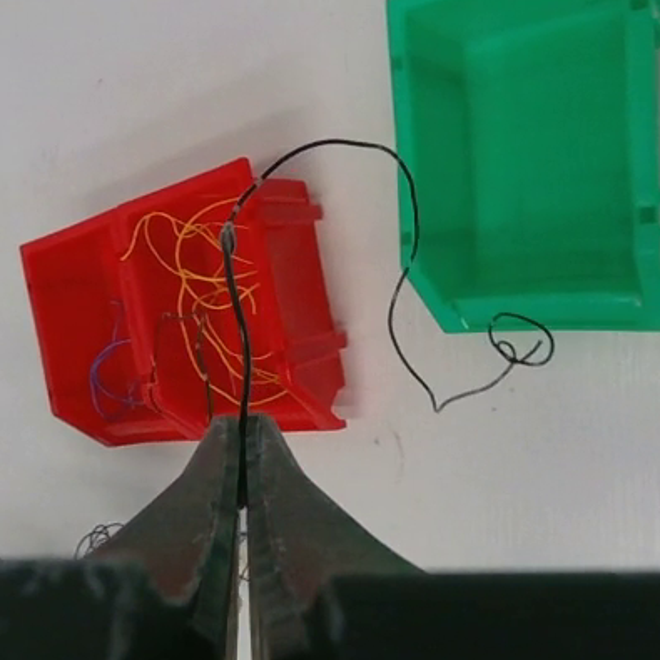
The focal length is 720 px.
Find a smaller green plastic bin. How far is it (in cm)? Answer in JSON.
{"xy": [523, 39], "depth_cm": 39.6}
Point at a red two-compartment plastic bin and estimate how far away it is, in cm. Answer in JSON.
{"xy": [124, 273], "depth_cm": 51.0}
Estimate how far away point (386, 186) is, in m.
0.465
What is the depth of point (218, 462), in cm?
11.1
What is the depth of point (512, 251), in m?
0.417
